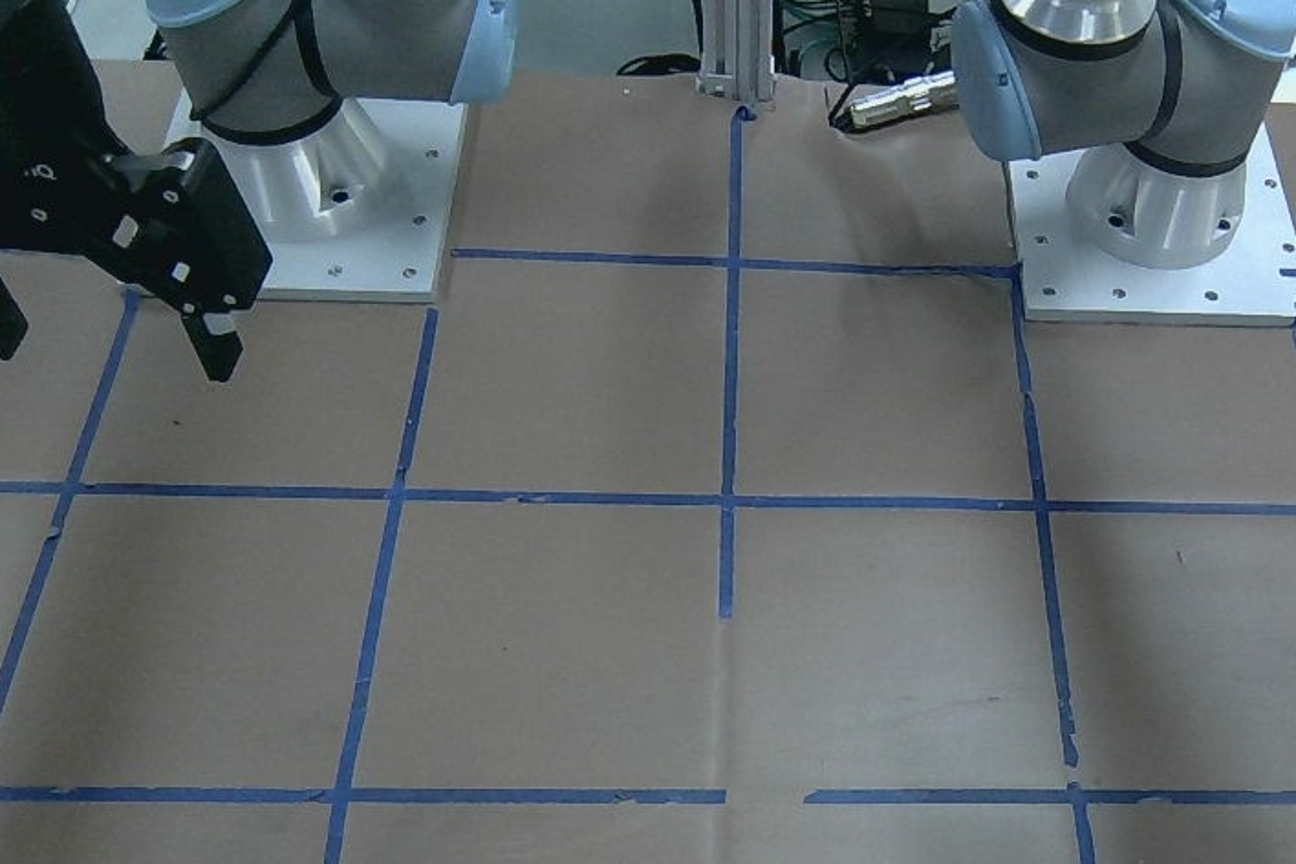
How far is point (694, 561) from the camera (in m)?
0.942
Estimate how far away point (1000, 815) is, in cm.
85.6
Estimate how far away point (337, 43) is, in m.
0.918
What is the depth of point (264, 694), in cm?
87.2
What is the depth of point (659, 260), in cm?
108.6
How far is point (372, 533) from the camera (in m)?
0.943
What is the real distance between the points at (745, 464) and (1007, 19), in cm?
37.0
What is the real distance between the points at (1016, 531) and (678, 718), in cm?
29.5
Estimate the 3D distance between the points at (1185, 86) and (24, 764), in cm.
93.9
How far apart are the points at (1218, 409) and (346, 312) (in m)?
0.714
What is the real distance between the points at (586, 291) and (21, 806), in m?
0.560
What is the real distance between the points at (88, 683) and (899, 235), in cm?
72.0
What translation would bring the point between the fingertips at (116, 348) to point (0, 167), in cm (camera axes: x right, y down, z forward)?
2.5, -3.7, -11.3
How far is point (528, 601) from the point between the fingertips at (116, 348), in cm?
40.5
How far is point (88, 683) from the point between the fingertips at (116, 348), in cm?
42.6
